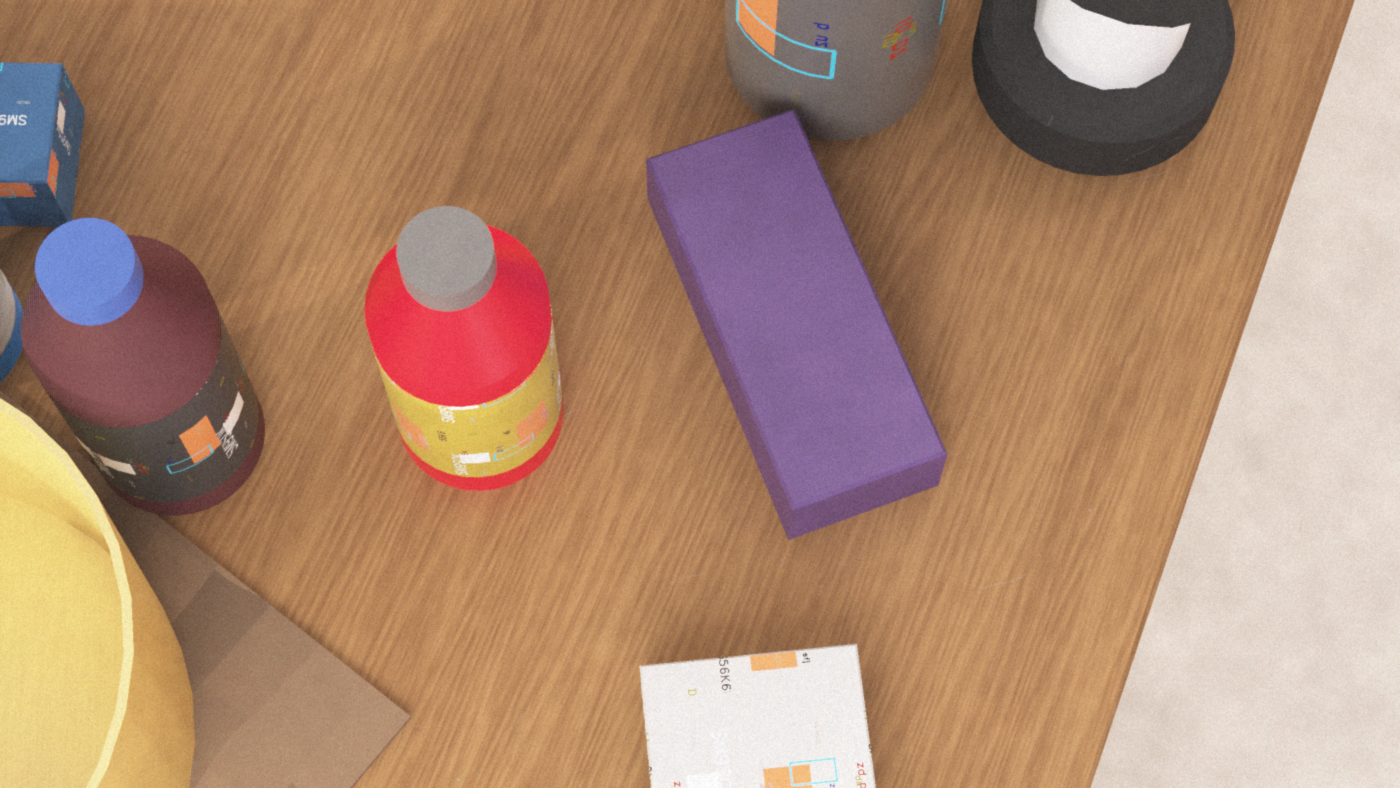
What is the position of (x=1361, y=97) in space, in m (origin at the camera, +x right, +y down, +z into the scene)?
(0.452, -0.203, 1.694)

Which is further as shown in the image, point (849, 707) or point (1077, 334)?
point (1077, 334)

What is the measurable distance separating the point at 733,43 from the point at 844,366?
133mm

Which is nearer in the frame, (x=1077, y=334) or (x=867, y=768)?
(x=867, y=768)

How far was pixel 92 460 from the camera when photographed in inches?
33.47

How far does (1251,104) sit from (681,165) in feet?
0.733

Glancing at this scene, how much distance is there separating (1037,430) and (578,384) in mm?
166

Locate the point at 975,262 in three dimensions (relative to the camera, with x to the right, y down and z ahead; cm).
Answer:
(10.2, -4.9, 91.5)

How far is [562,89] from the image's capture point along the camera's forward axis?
0.940m

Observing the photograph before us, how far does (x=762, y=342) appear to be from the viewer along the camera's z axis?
865 mm

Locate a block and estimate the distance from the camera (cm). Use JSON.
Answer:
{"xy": [794, 324], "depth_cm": 86.7}

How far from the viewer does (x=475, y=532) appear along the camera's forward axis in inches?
34.50

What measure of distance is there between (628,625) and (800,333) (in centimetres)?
11.8

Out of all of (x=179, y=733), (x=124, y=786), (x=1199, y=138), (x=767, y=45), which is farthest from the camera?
(x=1199, y=138)

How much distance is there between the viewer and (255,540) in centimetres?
87.5

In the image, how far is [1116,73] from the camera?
35.09 inches

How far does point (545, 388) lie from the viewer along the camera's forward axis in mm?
833

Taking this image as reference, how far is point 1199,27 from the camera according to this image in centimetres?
91.2
